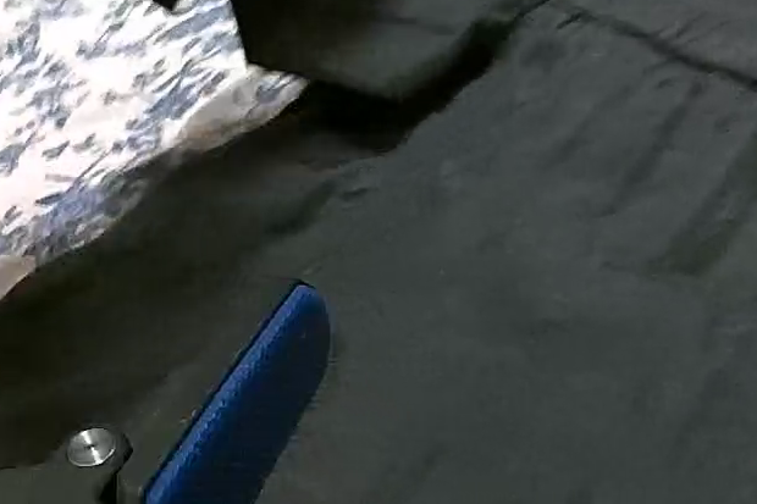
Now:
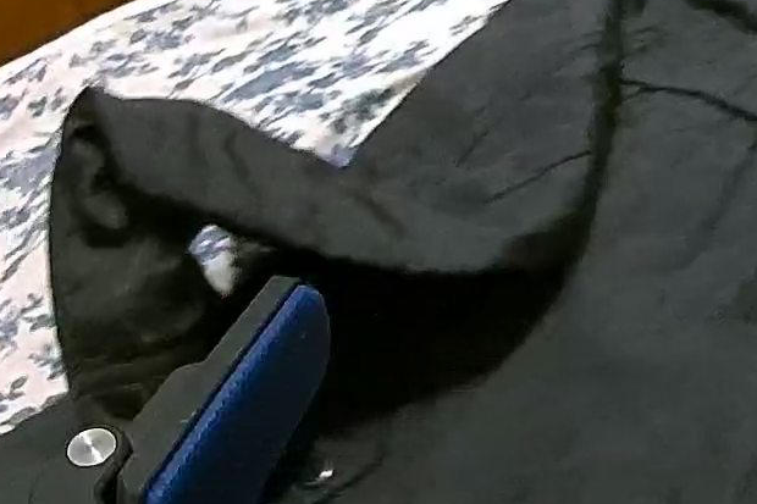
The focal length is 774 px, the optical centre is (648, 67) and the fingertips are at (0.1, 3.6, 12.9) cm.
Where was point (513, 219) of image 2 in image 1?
[435, 160]
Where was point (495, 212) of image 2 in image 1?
[417, 153]
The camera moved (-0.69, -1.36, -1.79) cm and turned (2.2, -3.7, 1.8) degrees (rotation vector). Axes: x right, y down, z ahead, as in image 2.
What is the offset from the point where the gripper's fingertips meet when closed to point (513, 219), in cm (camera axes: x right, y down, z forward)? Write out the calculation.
In image 1: (435, 160)
Lens distortion: small
Without the rotation = (435, 160) rotated by (-2.2, 3.7, -1.8) degrees = (490, 194)
Shift in y = 194 − 219 = -25 px
Pixels from centre = 194 − 67 = 127 px
Depth = (focal length × move down − pixels from centre × move ahead) ÷ shift = (774 × (-1.36) − 127 × (-1.79)) ÷ (-25) = (-1052.64 − (-227.33)) ÷ (-25) = -825.31 ÷ (-25) = 33.0 cm
Right of the camera ≈ -5.9 cm
Down from the camera ≈ 6.6 cm
From the fingertips = (right, down, depth) − fingertips = (-5.9, 6.6, 33.0) − (0.1, 3.6, 12.9) = (-6.0, 3.0, 20.1) cm
If I closed now, would that point be between the fingertips? no
